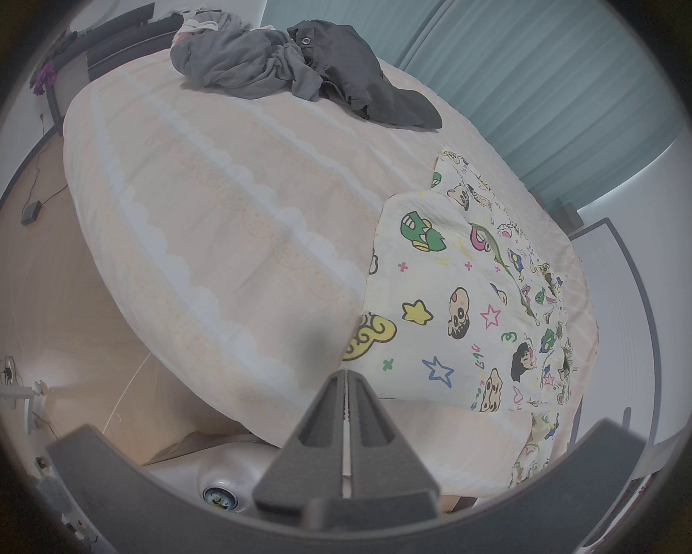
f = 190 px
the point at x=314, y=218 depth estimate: 13.2cm
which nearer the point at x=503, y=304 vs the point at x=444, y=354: the point at x=444, y=354
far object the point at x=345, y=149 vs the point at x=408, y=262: the point at x=345, y=149
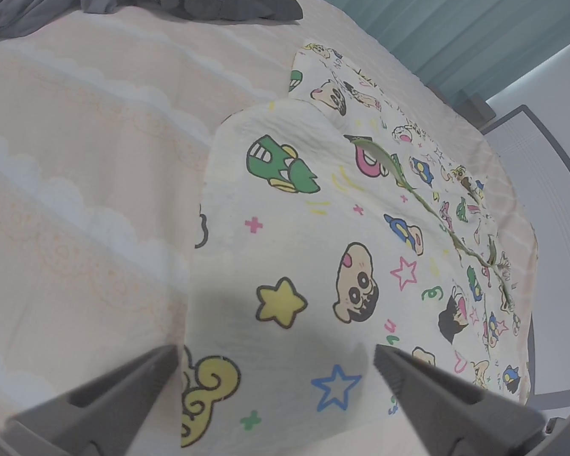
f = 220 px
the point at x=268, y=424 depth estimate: 6.6cm
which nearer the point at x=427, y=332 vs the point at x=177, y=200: the point at x=177, y=200
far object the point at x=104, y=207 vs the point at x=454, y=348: the point at x=454, y=348
